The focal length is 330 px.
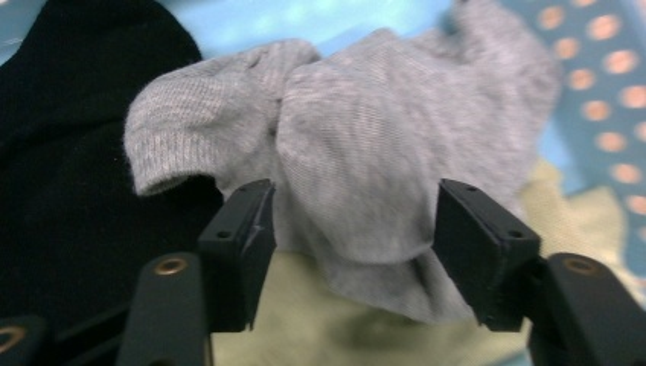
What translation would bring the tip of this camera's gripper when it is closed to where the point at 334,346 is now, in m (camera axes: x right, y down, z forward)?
(-0.005, 0.053, 0.009)

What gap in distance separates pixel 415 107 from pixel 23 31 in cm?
14.5

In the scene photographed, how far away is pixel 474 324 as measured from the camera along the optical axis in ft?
0.41

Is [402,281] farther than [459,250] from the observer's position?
Yes

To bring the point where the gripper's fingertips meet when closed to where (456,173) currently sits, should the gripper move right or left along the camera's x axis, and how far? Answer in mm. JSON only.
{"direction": "right", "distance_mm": 33}

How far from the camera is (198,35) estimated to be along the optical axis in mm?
136

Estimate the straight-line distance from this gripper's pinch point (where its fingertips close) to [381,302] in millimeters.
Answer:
35

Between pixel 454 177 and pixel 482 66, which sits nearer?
pixel 454 177

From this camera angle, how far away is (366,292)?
0.373ft

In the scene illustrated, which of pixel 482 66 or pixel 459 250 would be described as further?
pixel 482 66

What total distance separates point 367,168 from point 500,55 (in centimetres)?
8.7

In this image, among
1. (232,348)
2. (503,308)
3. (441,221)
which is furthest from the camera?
(232,348)

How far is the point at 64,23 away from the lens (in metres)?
0.11

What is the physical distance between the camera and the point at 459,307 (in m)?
0.10

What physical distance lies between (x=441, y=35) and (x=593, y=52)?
0.06m

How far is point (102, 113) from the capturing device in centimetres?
11.0

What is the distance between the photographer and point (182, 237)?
0.12m

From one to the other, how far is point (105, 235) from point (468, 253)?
11.2 centimetres

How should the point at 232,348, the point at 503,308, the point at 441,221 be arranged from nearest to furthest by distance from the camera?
1. the point at 503,308
2. the point at 441,221
3. the point at 232,348

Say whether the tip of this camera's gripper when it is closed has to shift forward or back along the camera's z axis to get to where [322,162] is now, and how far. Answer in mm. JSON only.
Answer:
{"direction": "back", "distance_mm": 24}

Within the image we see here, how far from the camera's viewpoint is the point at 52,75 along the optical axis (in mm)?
113

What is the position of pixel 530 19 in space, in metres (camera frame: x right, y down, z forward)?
(0.096, -0.076, 0.151)

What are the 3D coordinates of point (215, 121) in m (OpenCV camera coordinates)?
(-0.032, -0.018, 0.097)

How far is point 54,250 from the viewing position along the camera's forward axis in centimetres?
10.7

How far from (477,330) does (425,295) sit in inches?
1.53

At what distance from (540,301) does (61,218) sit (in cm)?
13.6

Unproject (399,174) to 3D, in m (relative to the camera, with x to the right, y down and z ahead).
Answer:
(0.021, -0.002, 0.091)
